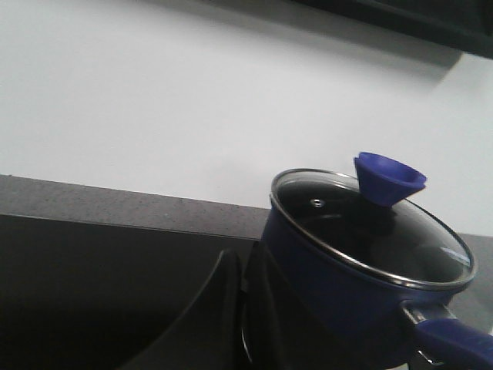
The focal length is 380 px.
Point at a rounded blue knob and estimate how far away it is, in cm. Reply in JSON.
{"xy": [387, 181], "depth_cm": 27.6}
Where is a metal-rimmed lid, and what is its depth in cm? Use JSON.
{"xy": [393, 253], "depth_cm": 26.4}
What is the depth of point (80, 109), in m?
0.488
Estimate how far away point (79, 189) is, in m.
0.524
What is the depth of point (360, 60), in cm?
54.0
